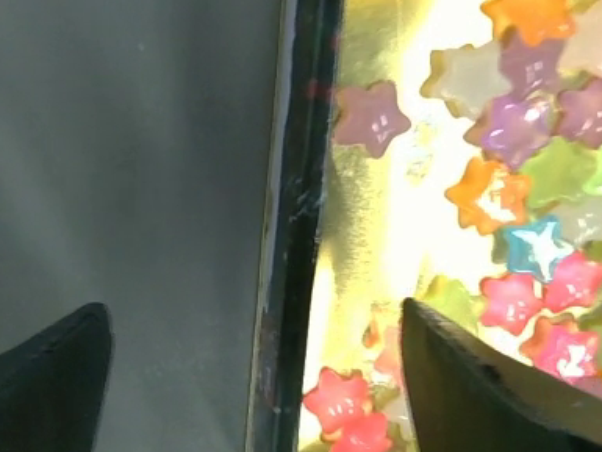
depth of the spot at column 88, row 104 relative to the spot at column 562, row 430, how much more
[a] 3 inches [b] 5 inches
[a] 3 inches
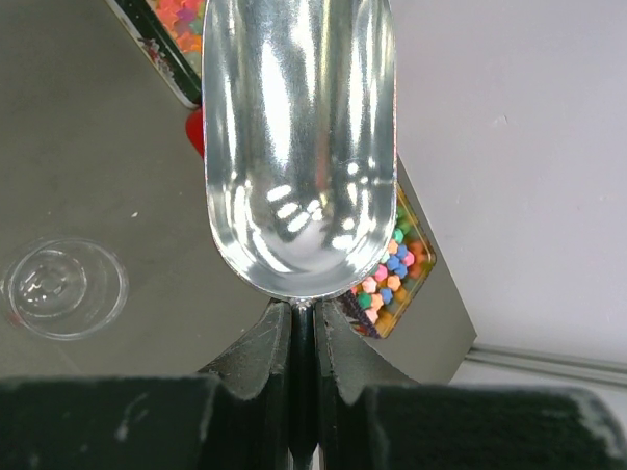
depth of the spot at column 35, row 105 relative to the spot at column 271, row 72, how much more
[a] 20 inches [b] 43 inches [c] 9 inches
[c] 9 inches
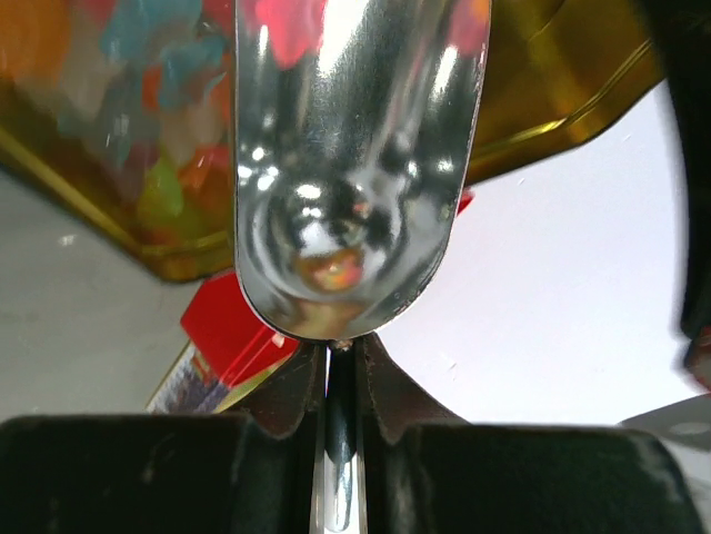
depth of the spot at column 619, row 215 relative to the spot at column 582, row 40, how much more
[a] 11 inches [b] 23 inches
[a] 11 inches
